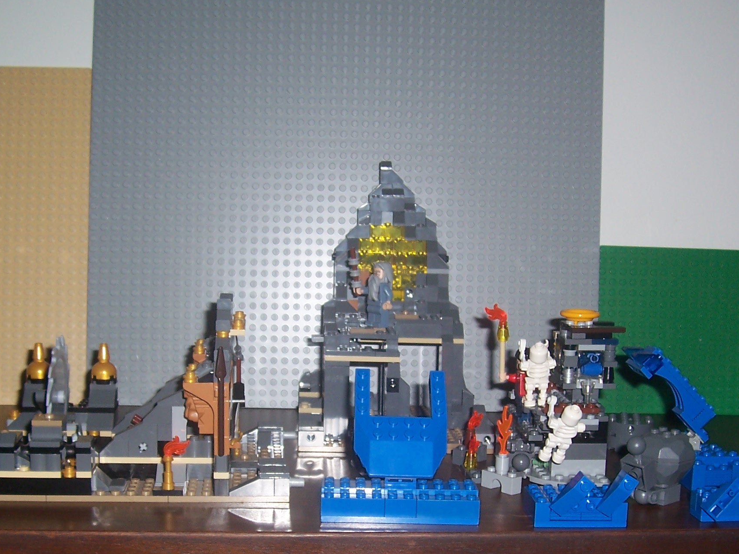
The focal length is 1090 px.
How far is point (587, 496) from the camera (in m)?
0.552
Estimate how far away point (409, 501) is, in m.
0.554
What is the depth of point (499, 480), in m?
0.611
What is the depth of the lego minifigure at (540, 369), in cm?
64.1
